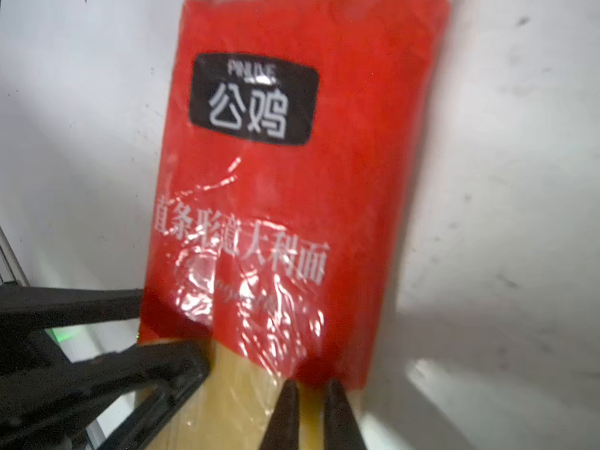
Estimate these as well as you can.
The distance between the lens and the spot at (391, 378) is 0.10 metres.
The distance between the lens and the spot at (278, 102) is 0.09 metres.
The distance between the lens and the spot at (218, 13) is 0.09 metres.
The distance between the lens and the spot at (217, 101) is 0.10 metres.
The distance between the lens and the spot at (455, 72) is 0.08 metres.
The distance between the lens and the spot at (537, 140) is 0.07 metres.
